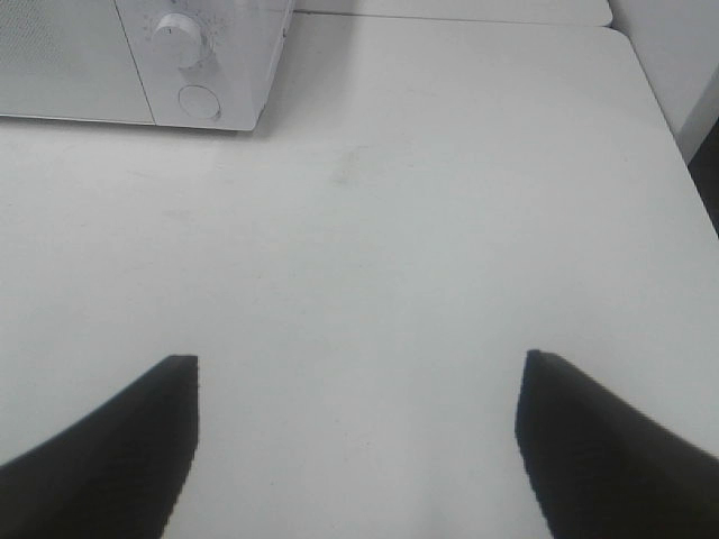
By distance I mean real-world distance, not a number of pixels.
From the spot at (288, 155) to the spot at (540, 297) it is 25.6 cm.
From the spot at (310, 185) to the spot at (71, 409) it is 25.0 cm.
From the spot at (151, 432) to the spot at (420, 510) it is 27.3 cm.
